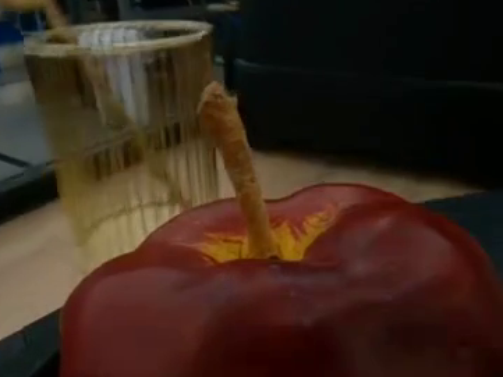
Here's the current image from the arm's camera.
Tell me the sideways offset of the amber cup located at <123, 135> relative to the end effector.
Left 62 mm
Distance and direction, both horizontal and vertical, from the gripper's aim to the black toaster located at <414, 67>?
Right 87 mm; up 52 mm
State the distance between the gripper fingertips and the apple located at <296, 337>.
51 mm
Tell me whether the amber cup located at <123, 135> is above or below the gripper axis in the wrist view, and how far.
Up 27 mm
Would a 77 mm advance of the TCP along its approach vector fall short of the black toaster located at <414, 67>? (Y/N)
Y
